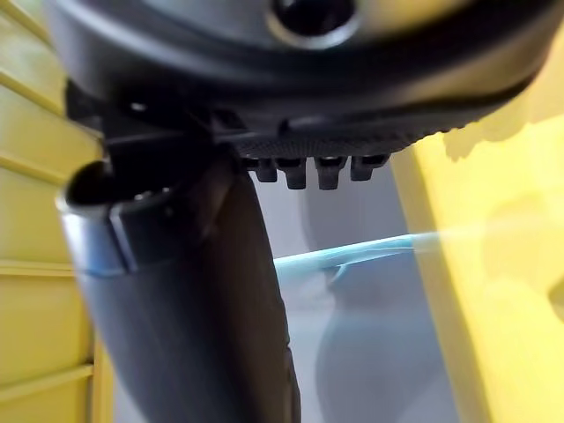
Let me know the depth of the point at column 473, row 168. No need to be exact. Relative to the camera, the point at column 473, row 168 sits at a depth of 131 millimeters.
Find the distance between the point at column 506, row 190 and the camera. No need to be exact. The scene depth at the point at column 506, row 190 is 143 millimeters.
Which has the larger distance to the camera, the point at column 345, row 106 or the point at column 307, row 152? Between the point at column 345, row 106 and the point at column 307, row 152, the object deeper in the scene is the point at column 307, row 152.
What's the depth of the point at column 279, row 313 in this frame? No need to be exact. The point at column 279, row 313 lies at roughly 93 millimeters from the camera.
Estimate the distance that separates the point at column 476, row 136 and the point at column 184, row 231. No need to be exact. The straight-line distance between the point at column 476, row 136 and the point at column 184, row 231 is 152 millimeters.
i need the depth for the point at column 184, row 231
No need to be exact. The camera sees the point at column 184, row 231 at a depth of 46 millimeters.
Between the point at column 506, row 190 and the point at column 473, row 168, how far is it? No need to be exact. The point at column 473, row 168 and the point at column 506, row 190 sit about 30 millimeters from each other.
